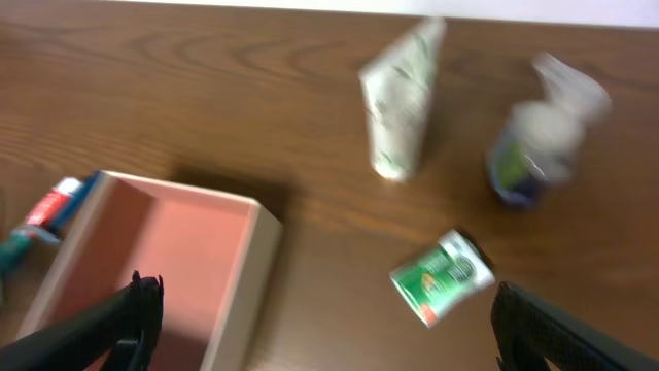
Q1. If the green soap pack were pushed to the left in the image, would it end up nearer the photo's centre?
A1. Yes.

Q2. From which side should air be blown at the bottle at (531, 158) to move it toward the photo's middle, right or left?
A2. Right.

